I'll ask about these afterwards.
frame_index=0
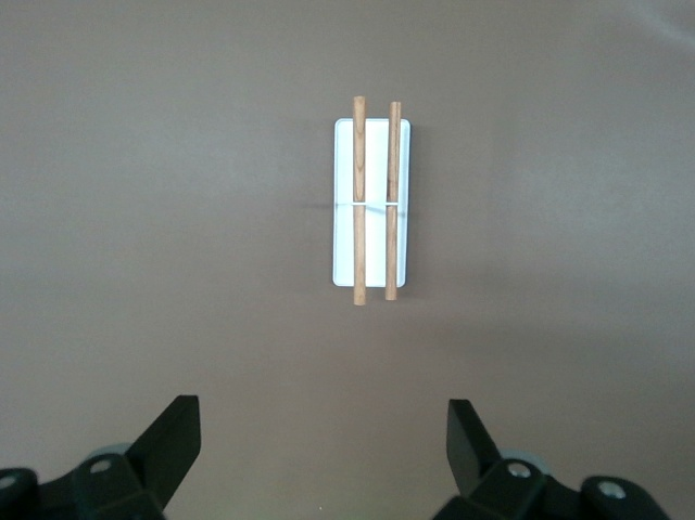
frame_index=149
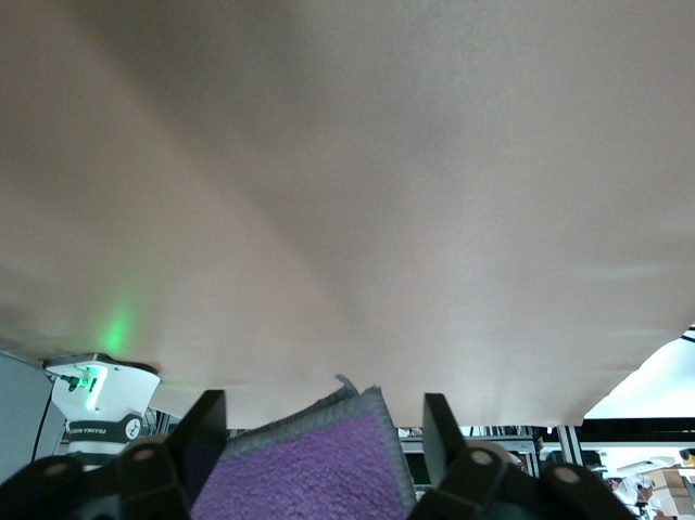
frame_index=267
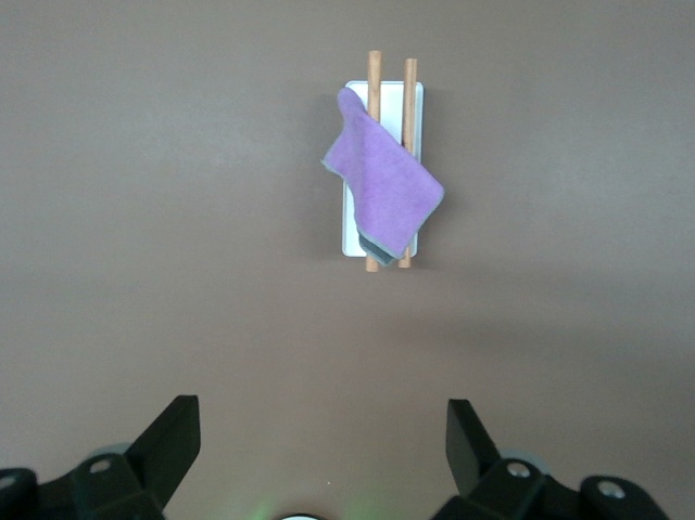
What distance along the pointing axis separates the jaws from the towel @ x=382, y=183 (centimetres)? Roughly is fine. 32 cm
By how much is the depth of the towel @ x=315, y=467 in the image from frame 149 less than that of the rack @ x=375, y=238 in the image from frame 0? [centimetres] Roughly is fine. 44 cm
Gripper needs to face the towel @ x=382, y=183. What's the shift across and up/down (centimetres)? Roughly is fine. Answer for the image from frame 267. right 5 cm, then up 13 cm
